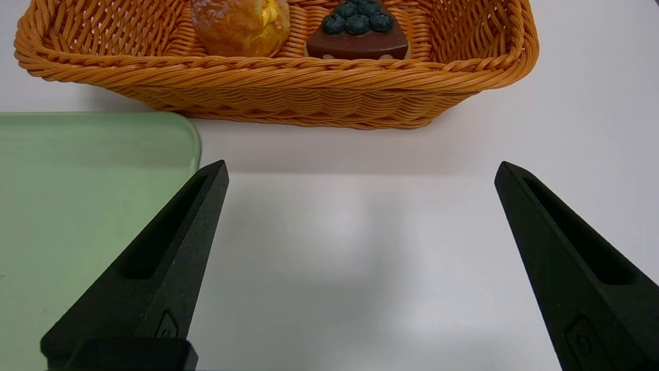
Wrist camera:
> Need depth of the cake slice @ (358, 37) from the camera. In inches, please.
9.2 in.
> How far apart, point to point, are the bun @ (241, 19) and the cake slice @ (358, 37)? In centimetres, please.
8.4 cm.
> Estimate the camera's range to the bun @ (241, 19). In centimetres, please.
24.8 cm.
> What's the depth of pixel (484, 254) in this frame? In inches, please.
9.0 in.
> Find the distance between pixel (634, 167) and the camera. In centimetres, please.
26.1 cm.
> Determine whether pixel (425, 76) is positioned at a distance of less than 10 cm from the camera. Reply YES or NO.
NO.
